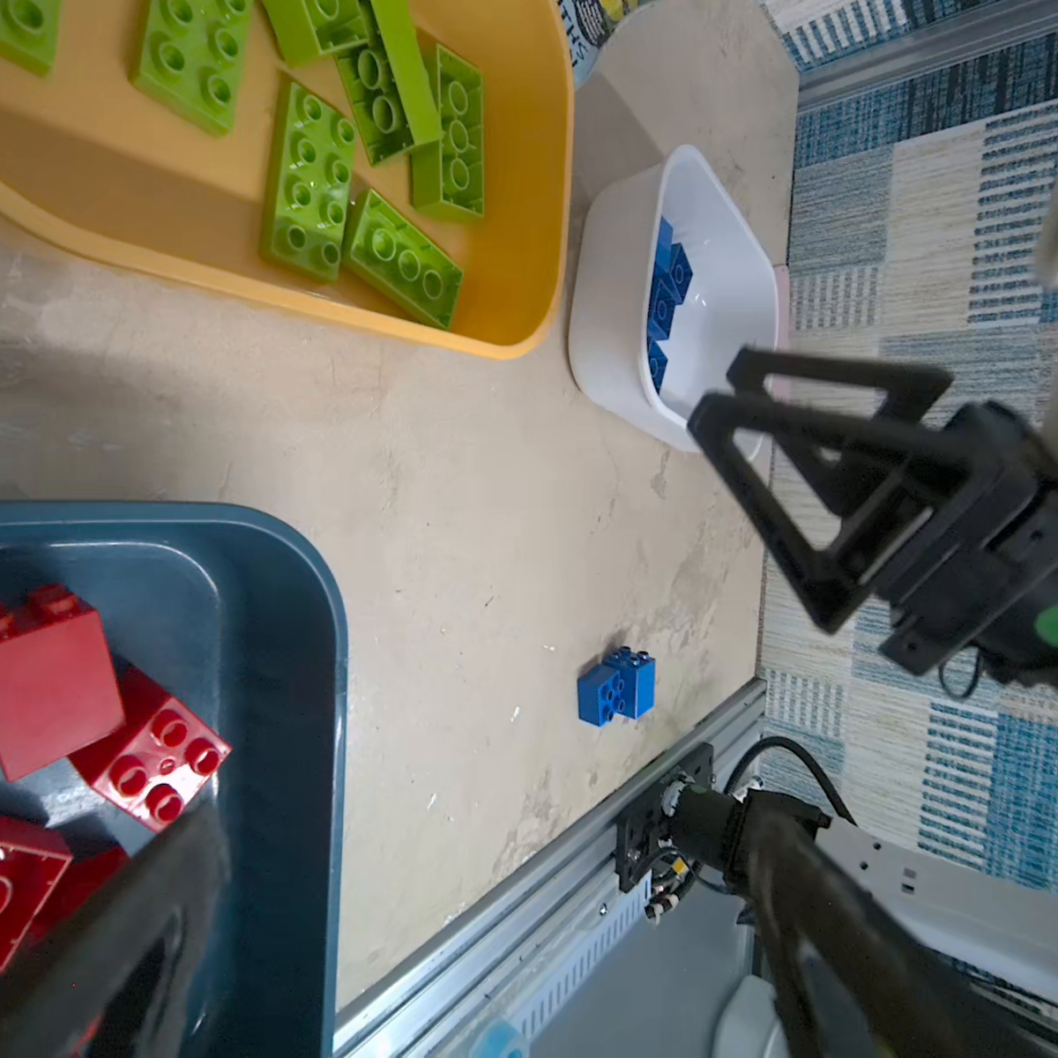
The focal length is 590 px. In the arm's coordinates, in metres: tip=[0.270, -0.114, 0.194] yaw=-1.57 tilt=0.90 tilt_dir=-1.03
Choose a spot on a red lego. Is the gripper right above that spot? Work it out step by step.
Red lego: at (40, 663)
Spot straight below the gripper: (136, 645)
Offset right in the image ≈ -0.033 m
Offset up in the image ≈ 0.007 m, after correcting for the viewing angle (in raw pixels, the point is below the landing spot)
Image right, in the arm's axes = (cos(yaw), sin(yaw)) = (cos(-1.57), sin(-1.57)) = (0.001, -1.000)
Image up, in the arm's axes = (-sin(yaw), cos(yaw)) = (1.000, 0.001)
Move = offset right * image right + offset up * image up = -0.033 * (0.001, -1.000) + 0.007 * (1.000, 0.001) = (0.007, 0.033) m
Target = tip + move = (0.270, -0.114) + (0.007, 0.033) = (0.277, -0.081) m
Distance to move = sqrt(0.007^2 + 0.033^2) = 0.034 m
Lined up (within 0.02 m)? 0.034 >= 0.02, so no
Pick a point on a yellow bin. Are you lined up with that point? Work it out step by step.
Yellow bin: at (64, 160)
Spot straight below the gripper: (136, 645)
Offset right in the image ≈ -0.018 m
Offset up in the image ≈ 0.150 m
Image right, in the arm's axes = (cos(yaw), sin(yaw)) = (cos(-1.57), sin(-1.57)) = (0.001, -1.000)
Image up, in the arm's axes = (-sin(yaw), cos(yaw)) = (1.000, 0.001)
Move = offset right * image right + offset up * image up = -0.018 * (0.001, -1.000) + 0.150 * (1.000, 0.001) = (0.150, 0.018) m
Target = tip + move = (0.270, -0.114) + (0.150, 0.018) = (0.420, -0.096) m
Distance to move = sqrt(0.150^2 + 0.018^2) = 0.151 m
Lined up (within 0.02 m)? 0.151 >= 0.02, so no
